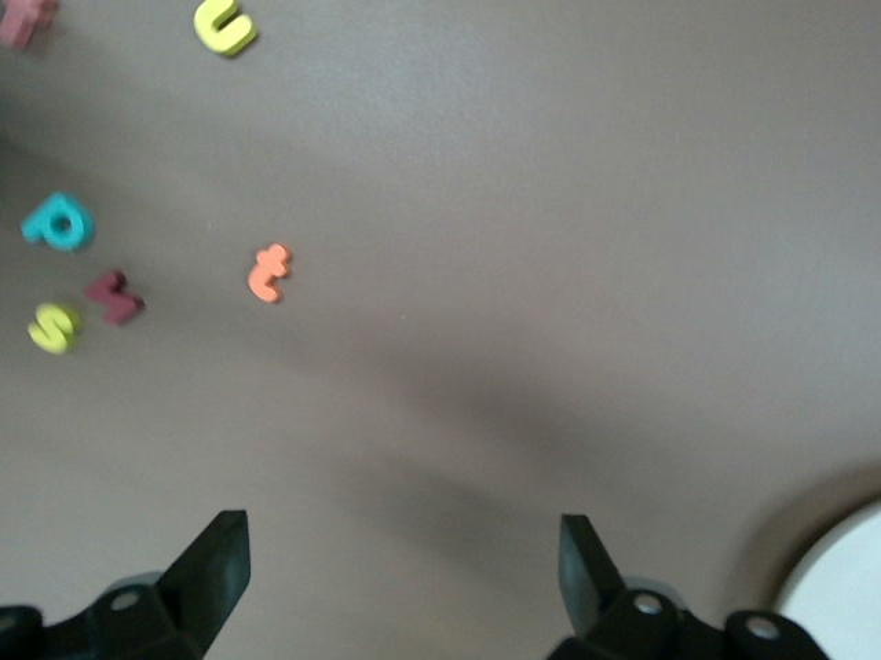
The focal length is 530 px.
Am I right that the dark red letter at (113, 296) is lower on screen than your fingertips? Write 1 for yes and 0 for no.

0

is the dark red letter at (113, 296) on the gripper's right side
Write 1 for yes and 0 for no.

0

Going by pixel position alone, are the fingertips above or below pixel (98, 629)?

above

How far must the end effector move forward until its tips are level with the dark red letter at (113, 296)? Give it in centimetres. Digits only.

13.6

